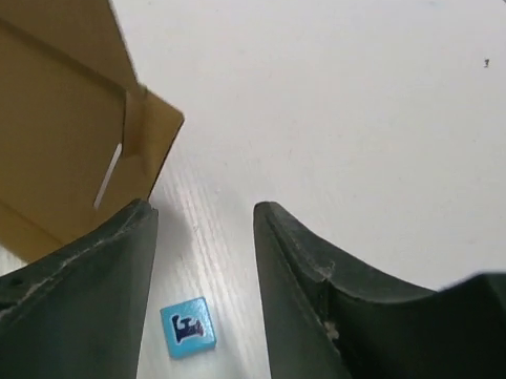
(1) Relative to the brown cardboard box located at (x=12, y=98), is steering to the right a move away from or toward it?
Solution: away from
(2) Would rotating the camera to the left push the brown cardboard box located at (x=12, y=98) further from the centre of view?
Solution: no
